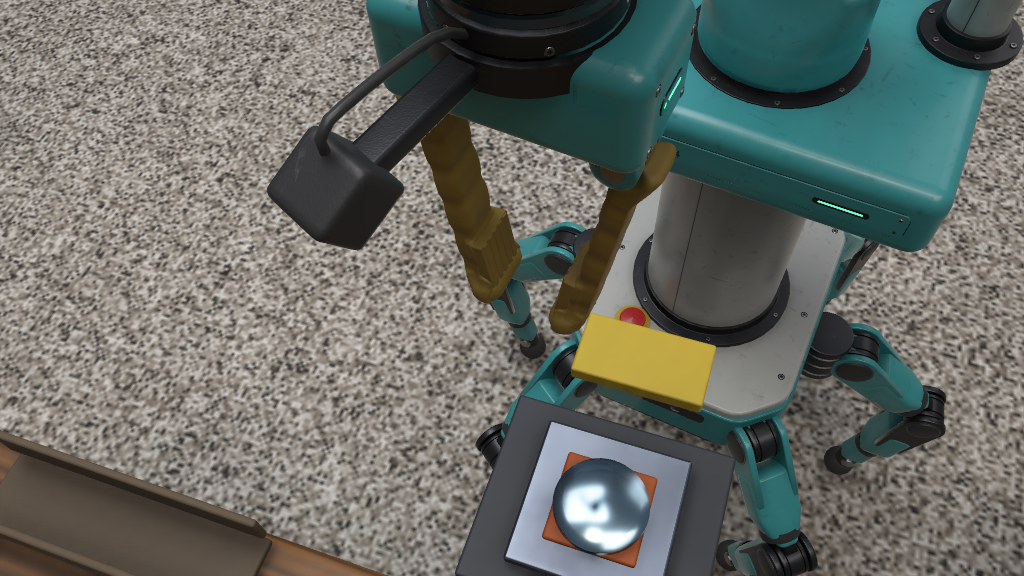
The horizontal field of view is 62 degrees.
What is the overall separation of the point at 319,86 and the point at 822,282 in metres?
1.281

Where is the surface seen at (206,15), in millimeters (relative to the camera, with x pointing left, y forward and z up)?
(763, 2112, 681)

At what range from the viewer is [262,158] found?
1844 millimetres

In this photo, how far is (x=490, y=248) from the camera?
1.263 ft

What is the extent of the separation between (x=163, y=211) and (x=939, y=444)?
1554 mm

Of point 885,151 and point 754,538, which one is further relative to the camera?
point 754,538

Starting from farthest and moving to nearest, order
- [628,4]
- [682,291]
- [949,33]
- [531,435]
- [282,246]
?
1. [282,246]
2. [682,291]
3. [949,33]
4. [531,435]
5. [628,4]

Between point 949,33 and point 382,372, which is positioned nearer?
point 949,33

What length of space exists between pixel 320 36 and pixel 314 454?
3.549 ft

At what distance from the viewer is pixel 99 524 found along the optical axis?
510 millimetres

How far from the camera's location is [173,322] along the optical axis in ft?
5.323

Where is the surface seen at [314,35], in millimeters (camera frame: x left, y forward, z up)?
(480, 2056, 614)

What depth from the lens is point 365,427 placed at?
148.8 centimetres

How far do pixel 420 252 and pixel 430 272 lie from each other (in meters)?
0.054

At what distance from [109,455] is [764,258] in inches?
45.90

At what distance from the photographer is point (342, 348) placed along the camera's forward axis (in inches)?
62.09

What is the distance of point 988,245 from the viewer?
5.404 ft

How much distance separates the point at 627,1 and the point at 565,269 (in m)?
0.972

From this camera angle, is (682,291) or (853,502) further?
(853,502)

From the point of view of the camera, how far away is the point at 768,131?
716mm

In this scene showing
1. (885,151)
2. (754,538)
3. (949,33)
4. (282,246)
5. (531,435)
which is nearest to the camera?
(531,435)

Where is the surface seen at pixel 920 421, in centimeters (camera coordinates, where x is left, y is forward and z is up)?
(-56.7, 117.2, -18.5)

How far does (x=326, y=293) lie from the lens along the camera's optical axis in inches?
64.77
